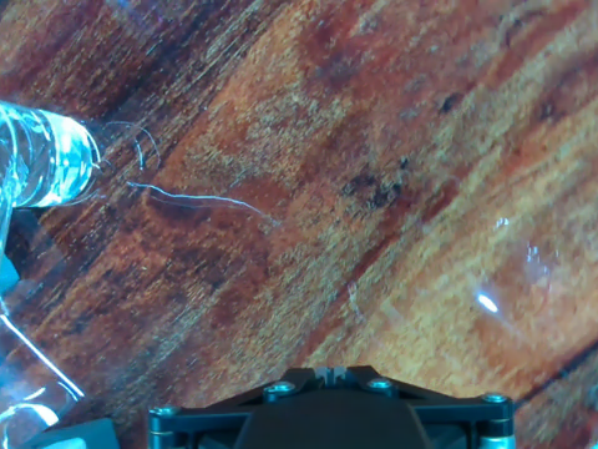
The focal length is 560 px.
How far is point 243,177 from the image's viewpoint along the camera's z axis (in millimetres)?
453

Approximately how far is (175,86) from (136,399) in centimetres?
26.1

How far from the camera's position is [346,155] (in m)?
0.44

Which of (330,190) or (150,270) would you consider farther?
(150,270)

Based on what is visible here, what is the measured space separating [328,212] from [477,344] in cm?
15.6

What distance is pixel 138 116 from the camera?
1.529 ft

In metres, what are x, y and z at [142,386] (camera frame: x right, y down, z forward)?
(-0.131, 0.135, 0.481)

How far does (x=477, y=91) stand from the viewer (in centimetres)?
41.8

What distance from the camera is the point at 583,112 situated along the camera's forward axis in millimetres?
405

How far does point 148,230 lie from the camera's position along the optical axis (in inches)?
18.54

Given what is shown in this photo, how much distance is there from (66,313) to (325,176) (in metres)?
0.25

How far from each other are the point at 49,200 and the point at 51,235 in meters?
0.06

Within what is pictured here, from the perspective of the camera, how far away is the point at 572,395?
0.42m

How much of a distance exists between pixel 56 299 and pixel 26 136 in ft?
0.52

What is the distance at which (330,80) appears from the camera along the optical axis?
43.7 cm

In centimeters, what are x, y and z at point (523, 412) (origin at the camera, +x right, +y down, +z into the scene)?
(17.4, 14.5, 42.6)

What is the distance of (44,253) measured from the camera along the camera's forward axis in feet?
1.60

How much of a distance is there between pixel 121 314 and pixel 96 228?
74mm

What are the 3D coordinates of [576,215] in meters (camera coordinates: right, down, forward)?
(0.208, -0.007, 0.411)

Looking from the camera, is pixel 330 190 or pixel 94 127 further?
pixel 94 127
